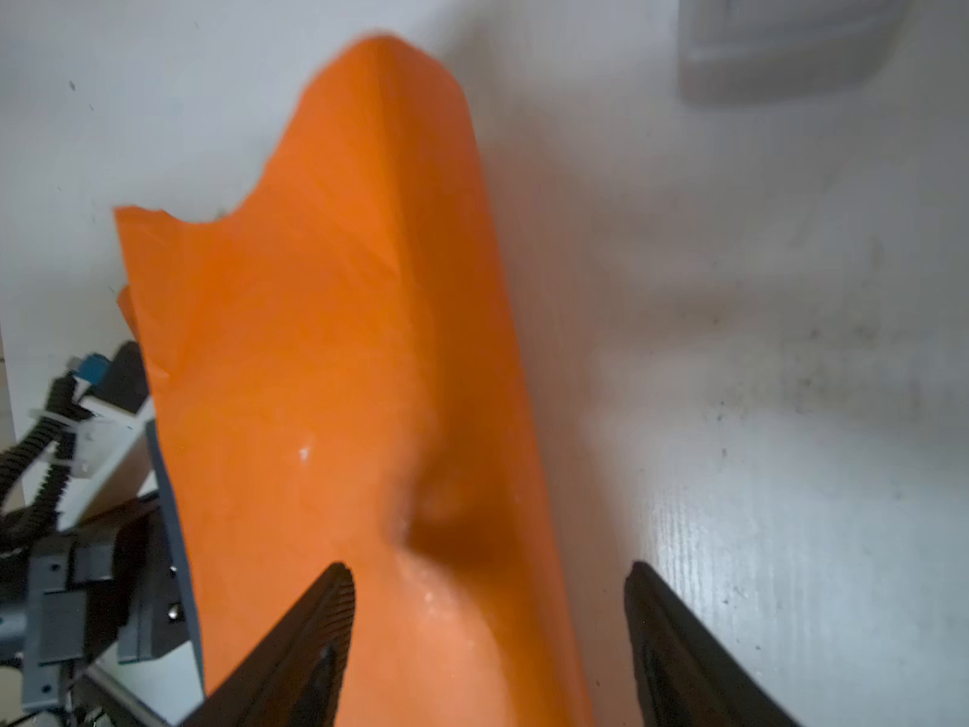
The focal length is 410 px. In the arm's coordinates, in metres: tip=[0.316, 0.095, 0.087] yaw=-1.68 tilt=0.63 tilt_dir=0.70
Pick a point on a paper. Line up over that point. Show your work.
Paper: at (334, 378)
Spot straight below the gripper: (494, 573)
Offset right in the image ≈ -0.049 m
Offset up in the image ≈ 0.043 m
Image right, in the arm's axes = (cos(yaw), sin(yaw)) = (cos(-1.68), sin(-1.68)) = (-0.109, -0.994)
Image up, in the arm's axes = (-sin(yaw), cos(yaw)) = (0.994, -0.109)
Move = offset right × image right + offset up × image up = -0.049 × (-0.109, -0.994) + 0.043 × (0.994, -0.109) = (0.048, 0.044) m
Target = tip + move = (0.316, 0.095) + (0.048, 0.044) = (0.364, 0.139) m
Length of the move = √(0.048² + 0.044²) = 0.065 m
Lined up to begin with (within 0.02 m)? 0.065 ≥ 0.02, so no
